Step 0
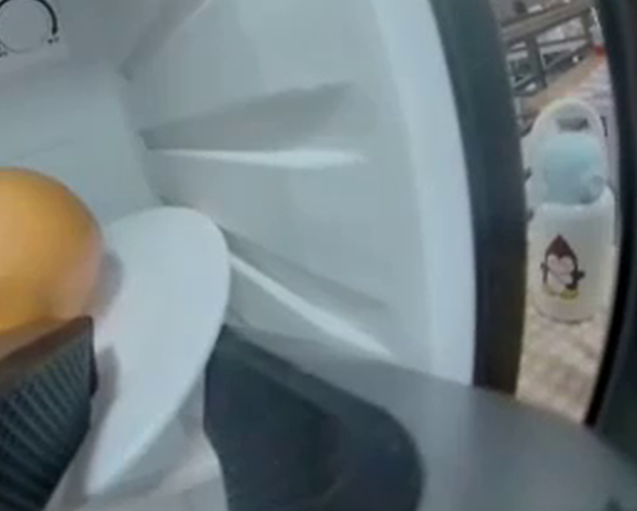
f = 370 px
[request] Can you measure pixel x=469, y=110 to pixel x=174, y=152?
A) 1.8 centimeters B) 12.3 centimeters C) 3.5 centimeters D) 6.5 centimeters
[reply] B) 12.3 centimeters
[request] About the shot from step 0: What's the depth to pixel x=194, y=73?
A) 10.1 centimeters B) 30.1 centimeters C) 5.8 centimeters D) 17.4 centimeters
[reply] A) 10.1 centimeters
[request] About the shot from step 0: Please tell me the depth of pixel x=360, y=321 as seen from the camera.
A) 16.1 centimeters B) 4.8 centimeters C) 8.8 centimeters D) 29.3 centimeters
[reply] C) 8.8 centimeters
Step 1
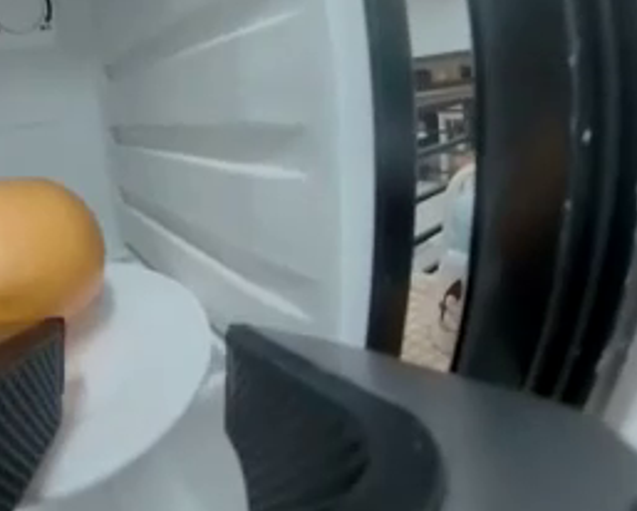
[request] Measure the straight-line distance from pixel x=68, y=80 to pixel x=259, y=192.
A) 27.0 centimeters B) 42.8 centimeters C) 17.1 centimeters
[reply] C) 17.1 centimeters
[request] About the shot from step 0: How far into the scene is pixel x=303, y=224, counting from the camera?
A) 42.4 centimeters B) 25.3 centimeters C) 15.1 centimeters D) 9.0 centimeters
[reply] D) 9.0 centimeters
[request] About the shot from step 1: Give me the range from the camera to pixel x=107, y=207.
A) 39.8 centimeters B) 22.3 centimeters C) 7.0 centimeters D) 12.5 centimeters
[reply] B) 22.3 centimeters
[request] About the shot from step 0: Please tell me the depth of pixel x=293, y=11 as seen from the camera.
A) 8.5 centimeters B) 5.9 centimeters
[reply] B) 5.9 centimeters
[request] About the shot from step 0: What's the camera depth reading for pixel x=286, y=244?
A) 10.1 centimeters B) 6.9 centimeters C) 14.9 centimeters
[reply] A) 10.1 centimeters
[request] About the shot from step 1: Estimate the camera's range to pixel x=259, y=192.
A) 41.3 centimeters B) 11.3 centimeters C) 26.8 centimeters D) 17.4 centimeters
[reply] B) 11.3 centimeters
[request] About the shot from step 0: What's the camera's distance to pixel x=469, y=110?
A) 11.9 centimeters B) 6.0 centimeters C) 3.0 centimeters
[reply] B) 6.0 centimeters
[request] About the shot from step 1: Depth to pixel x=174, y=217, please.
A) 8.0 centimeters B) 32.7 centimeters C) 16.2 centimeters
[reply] C) 16.2 centimeters
